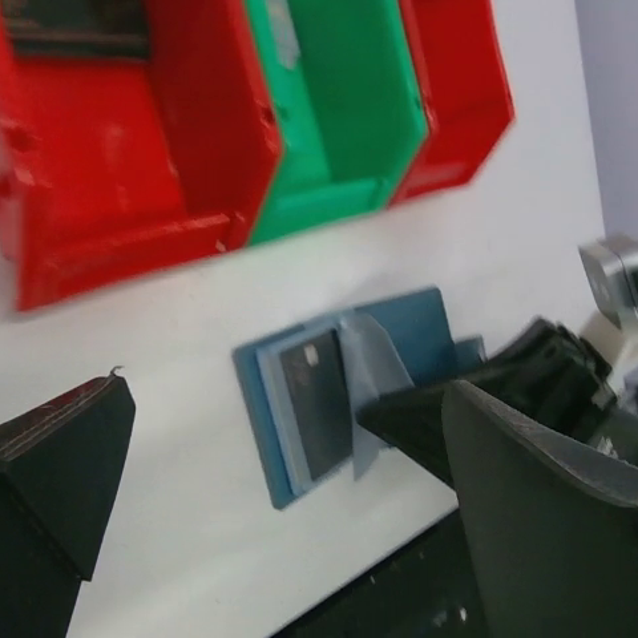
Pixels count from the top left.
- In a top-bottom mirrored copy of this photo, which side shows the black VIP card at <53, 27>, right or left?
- left
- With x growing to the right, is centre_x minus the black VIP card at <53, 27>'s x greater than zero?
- yes
